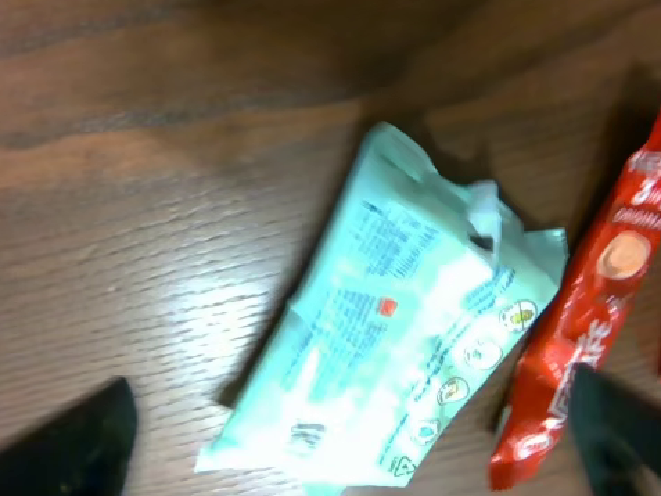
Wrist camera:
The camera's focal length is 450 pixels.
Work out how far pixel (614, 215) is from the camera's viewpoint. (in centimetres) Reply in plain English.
The distance from the camera to pixel (614, 215) comes out to 14.8 cm.

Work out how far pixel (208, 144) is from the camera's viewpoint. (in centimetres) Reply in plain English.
The distance from the camera to pixel (208, 144) comes out to 14.5 cm.

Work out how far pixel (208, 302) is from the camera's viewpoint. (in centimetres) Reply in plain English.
The distance from the camera to pixel (208, 302) comes out to 16.3 cm.

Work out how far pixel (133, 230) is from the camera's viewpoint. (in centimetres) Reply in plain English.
The distance from the camera to pixel (133, 230) comes out to 15.3 cm.

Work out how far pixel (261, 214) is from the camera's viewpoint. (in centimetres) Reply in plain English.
The distance from the camera to pixel (261, 214) comes out to 15.4 cm.

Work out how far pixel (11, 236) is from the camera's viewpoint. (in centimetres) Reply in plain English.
The distance from the camera to pixel (11, 236) comes out to 15.1 cm.

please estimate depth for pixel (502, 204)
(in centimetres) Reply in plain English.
In camera coordinates, pixel (502, 204) has a depth of 15.3 cm.

